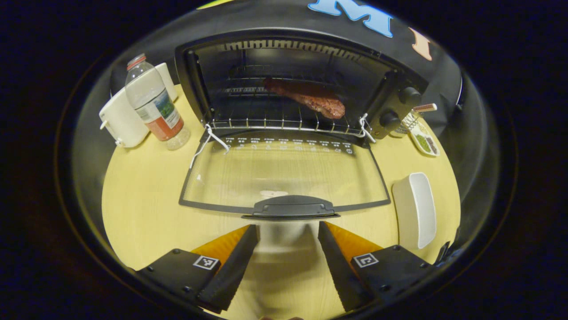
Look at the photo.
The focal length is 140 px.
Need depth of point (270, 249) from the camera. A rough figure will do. 14 centimetres
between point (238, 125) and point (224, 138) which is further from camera point (224, 138)
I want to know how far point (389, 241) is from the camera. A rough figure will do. 15 centimetres
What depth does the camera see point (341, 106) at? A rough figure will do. 18 centimetres
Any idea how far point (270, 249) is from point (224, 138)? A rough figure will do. 20 centimetres
